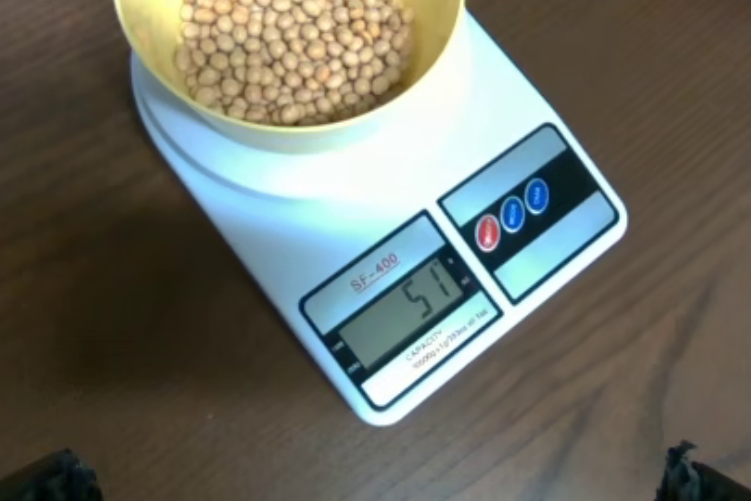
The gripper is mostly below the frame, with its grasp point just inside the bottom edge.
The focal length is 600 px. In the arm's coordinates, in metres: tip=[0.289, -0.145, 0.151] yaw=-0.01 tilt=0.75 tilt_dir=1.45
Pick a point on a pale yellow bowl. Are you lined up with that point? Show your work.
Pale yellow bowl: at (145, 6)
Spot straight below the gripper: (342, 474)
Offset right in the image ≈ -0.076 m
Offset up in the image ≈ 0.155 m
Image right, in the arm's axes = (cos(yaw), sin(yaw)) = (cos(-0.01), sin(-0.01)) = (1.000, -0.010)
Image up, in the arm's axes = (-sin(yaw), cos(yaw)) = (0.010, 1.000)
Move = offset right × image right + offset up × image up = -0.076 × (1.000, -0.010) + 0.155 × (0.010, 1.000) = (-0.074, 0.156) m
New position = tip + move = (0.289, -0.145) + (-0.074, 0.156) = (0.215, 0.011) m
Distance to move = √((-0.074)² + 0.156²) = 0.173 m
Lined up (within 0.02 m)? 0.173 ≥ 0.02, so no
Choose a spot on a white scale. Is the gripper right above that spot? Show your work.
White scale: at (408, 236)
Spot straight below the gripper: (342, 474)
Offset right in the image ≈ 0.023 m
Offset up in the image ≈ 0.094 m
Image right, in the arm's axes = (cos(yaw), sin(yaw)) = (cos(-0.01), sin(-0.01)) = (1.000, -0.010)
Image up, in the arm's axes = (-sin(yaw), cos(yaw)) = (0.010, 1.000)
Move = offset right × image right + offset up × image up = 0.023 × (1.000, -0.010) + 0.094 × (0.010, 1.000) = (0.024, 0.094) m
New position = tip + move = (0.289, -0.145) + (0.024, 0.094) = (0.313, -0.051) m
Distance to move = √(0.024² + 0.094²) = 0.097 m
Lined up (within 0.02 m)? 0.097 ≥ 0.02, so no
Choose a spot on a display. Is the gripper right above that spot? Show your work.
Display: at (425, 294)
Spot straight below the gripper: (342, 474)
Offset right in the image ≈ 0.031 m
Offset up in the image ≈ 0.071 m
Image right, in the arm's axes = (cos(yaw), sin(yaw)) = (cos(-0.01), sin(-0.01)) = (1.000, -0.010)
Image up, in the arm's axes = (-sin(yaw), cos(yaw)) = (0.010, 1.000)
Move = offset right × image right + offset up × image up = 0.031 × (1.000, -0.010) + 0.071 × (0.010, 1.000) = (0.032, 0.071) m
New position = tip + move = (0.289, -0.145) + (0.032, 0.071) = (0.321, -0.074) m
Distance to move = √(0.032² + 0.071²) = 0.078 m
Lined up (within 0.02 m)? 0.078 ≥ 0.02, so no
